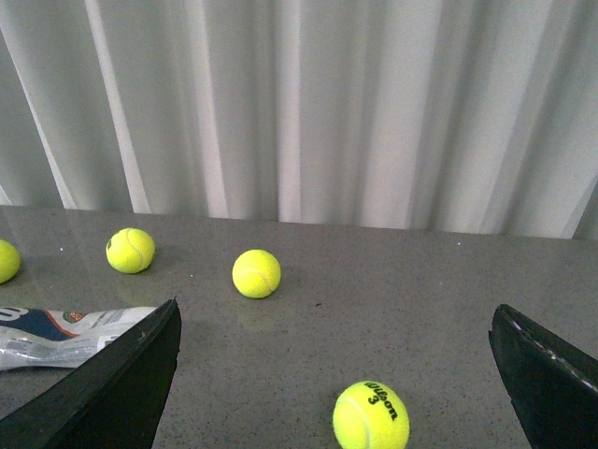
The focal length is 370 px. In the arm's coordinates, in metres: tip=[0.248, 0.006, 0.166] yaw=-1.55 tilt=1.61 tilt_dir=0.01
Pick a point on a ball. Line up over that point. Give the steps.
Ball: at (370, 420)
Where the gripper would land: below the picture
Gap right in the picture ~ 0.048 m
Gap up in the picture ~ 0.122 m
Picture right, in the arm's axes = (cos(yaw), sin(yaw)) = (cos(-1.55), sin(-1.55)) = (0.021, -1.000)
Picture up, in the arm's axes = (-sin(yaw), cos(yaw)) = (1.000, 0.021)
Move = gap right * picture right + gap up * picture up = 0.048 * (0.021, -1.000) + 0.122 * (1.000, 0.021) = (0.123, -0.045) m
Target = tip + move = (0.248, 0.006) + (0.123, -0.045) = (0.371, -0.039) m
Distance to move = sqrt(0.123**2 + (-0.045)**2) = 0.131 m
Lined up before the move (within 0.02 m)? 0.131 >= 0.02, so no
